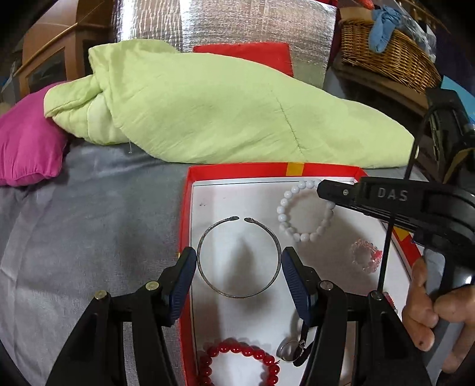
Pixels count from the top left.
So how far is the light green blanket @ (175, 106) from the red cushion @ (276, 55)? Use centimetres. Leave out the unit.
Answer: 65.9
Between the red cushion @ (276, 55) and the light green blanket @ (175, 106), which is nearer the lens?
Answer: light green blanket
